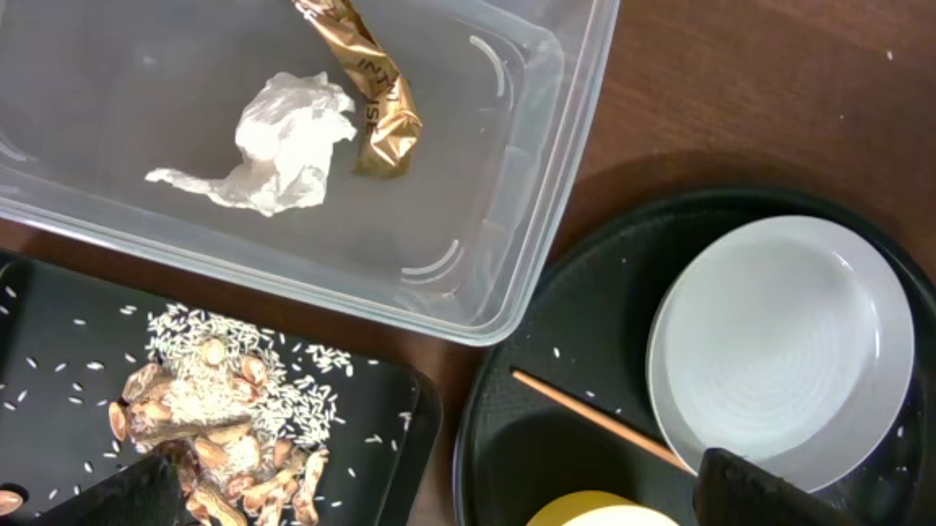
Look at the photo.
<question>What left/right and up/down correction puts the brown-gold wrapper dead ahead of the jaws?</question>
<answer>left 2.9 cm, up 2.5 cm</answer>
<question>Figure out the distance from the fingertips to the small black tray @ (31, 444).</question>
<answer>32.4 cm</answer>
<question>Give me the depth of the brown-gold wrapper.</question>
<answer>28.7 cm</answer>
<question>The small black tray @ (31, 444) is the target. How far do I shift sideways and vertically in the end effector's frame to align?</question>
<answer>left 24.1 cm, down 14.2 cm</answer>
